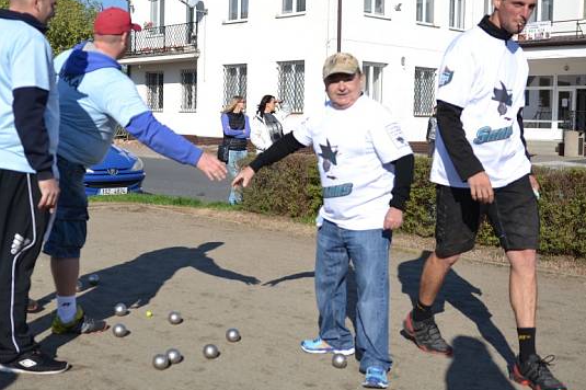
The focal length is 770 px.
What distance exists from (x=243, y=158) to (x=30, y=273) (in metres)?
8.37

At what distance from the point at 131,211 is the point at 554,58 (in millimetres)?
25831

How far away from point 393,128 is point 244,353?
5.76 feet

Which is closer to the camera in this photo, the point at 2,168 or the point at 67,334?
the point at 2,168

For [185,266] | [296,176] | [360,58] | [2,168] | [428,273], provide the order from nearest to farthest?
[2,168] < [428,273] < [185,266] < [296,176] < [360,58]

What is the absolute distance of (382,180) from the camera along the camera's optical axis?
452cm

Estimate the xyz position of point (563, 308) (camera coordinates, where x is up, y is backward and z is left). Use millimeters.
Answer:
(-912, -6450, -2179)

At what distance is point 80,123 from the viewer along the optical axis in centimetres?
480

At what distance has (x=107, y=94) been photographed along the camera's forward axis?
467 cm

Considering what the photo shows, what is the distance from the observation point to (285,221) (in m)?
10.5

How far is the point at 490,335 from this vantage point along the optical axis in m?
5.63

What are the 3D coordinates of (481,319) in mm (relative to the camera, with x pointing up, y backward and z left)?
(-949, -6078, -1438)

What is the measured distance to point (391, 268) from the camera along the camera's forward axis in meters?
7.92

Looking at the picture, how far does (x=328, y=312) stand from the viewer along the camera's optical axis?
493 cm

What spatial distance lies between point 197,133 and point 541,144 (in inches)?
576

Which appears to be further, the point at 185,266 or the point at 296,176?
the point at 296,176

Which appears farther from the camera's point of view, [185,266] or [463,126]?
[185,266]

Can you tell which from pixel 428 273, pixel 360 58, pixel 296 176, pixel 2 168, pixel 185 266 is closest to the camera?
pixel 2 168

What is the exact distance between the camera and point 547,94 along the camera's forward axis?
36933 mm

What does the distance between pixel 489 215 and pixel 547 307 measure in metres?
1.99

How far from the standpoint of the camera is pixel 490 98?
183 inches

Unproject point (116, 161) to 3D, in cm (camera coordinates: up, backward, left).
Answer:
(58, -1338, 309)

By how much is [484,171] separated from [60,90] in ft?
8.67
